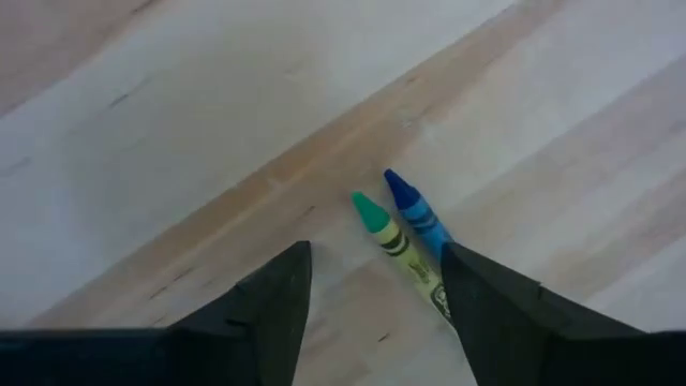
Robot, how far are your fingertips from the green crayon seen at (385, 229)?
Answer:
0.9 centimetres.
